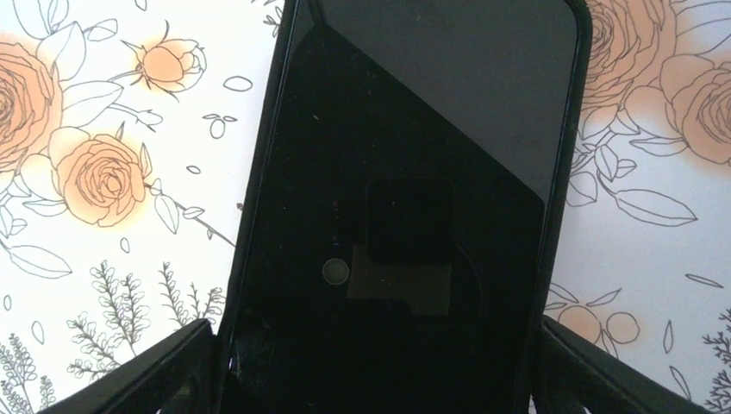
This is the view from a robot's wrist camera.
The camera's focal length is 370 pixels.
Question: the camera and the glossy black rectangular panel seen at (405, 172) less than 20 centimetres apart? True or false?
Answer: True.

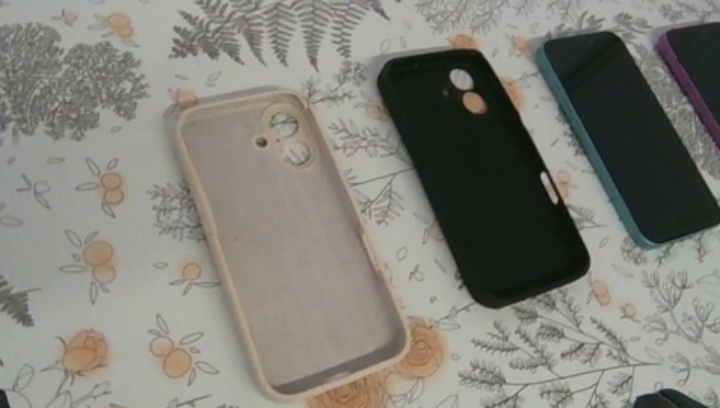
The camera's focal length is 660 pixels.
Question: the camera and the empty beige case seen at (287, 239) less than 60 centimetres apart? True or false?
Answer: True.

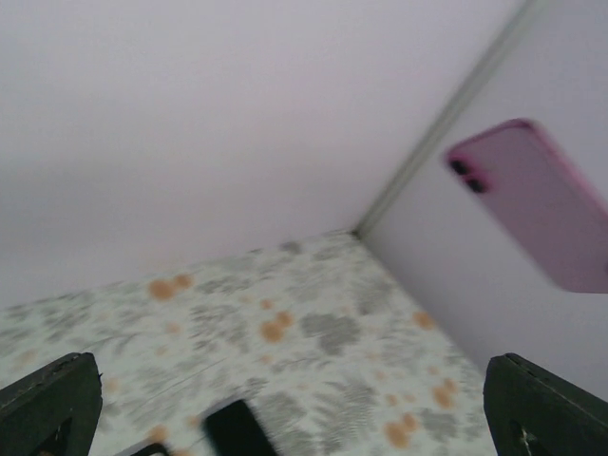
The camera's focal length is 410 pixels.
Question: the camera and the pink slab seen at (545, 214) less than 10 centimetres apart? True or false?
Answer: False.

